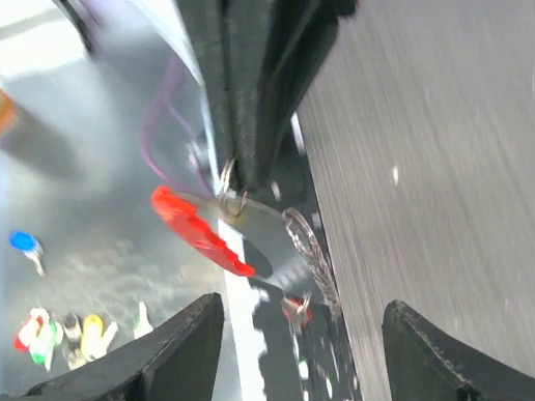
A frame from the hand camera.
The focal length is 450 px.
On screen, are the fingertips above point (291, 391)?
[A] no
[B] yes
[B] yes

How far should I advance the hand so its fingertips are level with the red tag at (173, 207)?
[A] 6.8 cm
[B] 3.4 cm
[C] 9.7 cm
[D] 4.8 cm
[A] 6.8 cm

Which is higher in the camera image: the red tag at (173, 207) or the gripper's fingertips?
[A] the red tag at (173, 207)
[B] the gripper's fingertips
[A] the red tag at (173, 207)

